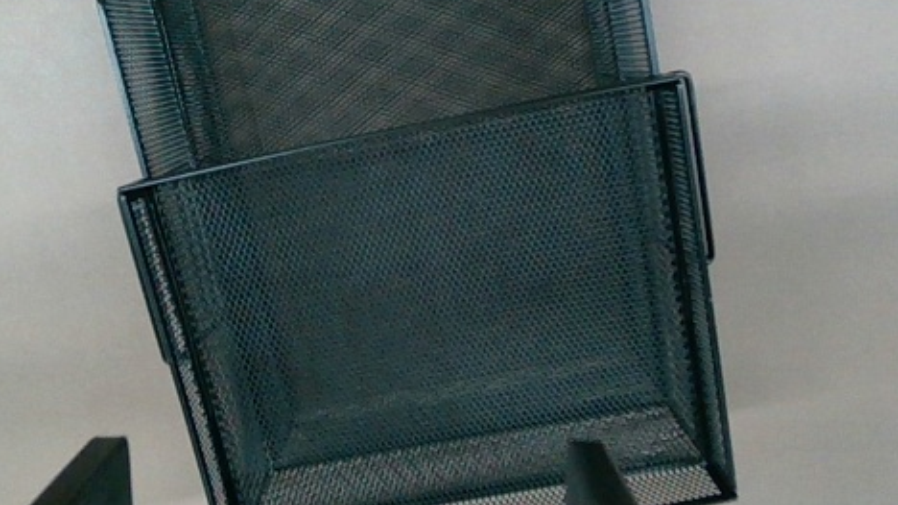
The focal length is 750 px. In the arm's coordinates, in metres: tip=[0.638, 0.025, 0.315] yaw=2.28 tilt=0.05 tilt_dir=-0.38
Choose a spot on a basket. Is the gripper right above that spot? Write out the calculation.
Basket: pixel (396, 312)
Going straight down, the gripper lands at: (403, 214)
Offset right in the picture ≈ -0.006 m
Offset up in the picture ≈ -0.065 m
Picture right, in the arm's axes = (cos(yaw), sin(yaw)) = (cos(2.28), sin(2.28)) = (-0.651, 0.759)
Picture up, in the arm's axes = (-sin(yaw), cos(yaw)) = (-0.759, -0.651)
Move = offset right * picture right + offset up * picture up = -0.006 * (-0.651, 0.759) + (-0.065) * (-0.759, -0.651) = (0.053, 0.038) m
Goal = tip + move = (0.638, 0.025) + (0.053, 0.038) = (0.691, 0.063) m
Length of the move = sqrt(0.053^2 + 0.038^2) = 0.065 m
Lined up (within 0.02 m)? 0.065 >= 0.02, so no
